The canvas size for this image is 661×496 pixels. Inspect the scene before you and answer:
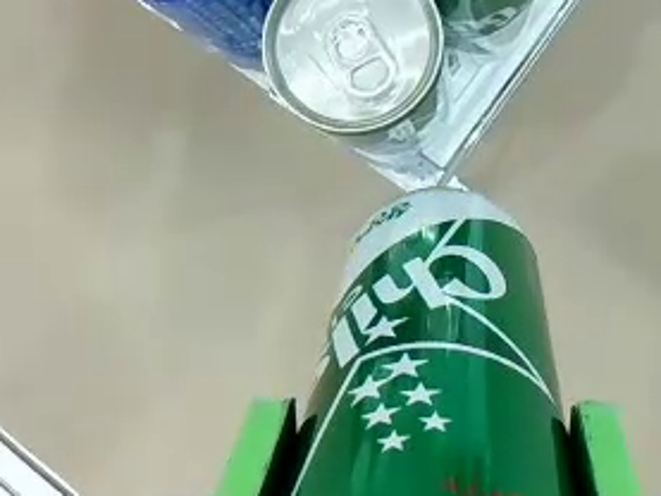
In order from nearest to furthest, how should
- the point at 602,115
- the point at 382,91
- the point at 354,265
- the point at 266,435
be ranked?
the point at 266,435, the point at 354,265, the point at 382,91, the point at 602,115

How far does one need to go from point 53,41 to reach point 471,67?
0.676 ft

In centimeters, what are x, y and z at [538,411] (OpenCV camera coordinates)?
(3.3, 2.6, 13.3)

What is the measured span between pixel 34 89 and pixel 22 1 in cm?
4.7

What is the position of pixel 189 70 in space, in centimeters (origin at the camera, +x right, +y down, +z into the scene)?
(-6.7, -8.2, 39.4)

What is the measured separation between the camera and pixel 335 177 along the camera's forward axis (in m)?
0.384

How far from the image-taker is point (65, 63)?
0.404 meters

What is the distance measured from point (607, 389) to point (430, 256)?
23.4 cm

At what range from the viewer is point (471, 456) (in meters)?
0.113

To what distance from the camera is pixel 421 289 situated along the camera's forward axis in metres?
0.157

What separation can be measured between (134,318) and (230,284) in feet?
0.167

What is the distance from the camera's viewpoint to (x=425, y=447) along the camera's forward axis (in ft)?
0.376

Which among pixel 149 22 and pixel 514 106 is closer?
pixel 514 106

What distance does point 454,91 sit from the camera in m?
0.361

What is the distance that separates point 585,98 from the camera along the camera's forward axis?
1.194 ft

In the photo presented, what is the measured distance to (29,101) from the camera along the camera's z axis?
16.07 inches

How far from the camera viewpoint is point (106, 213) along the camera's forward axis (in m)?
0.403

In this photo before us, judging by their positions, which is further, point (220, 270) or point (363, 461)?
point (220, 270)

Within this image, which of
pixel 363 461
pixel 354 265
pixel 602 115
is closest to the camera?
pixel 363 461

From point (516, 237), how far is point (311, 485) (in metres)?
0.094

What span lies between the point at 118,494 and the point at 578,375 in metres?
0.230

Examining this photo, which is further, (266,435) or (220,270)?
(220,270)

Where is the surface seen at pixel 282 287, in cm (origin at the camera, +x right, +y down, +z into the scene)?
(-2.2, 1.8, 39.0)
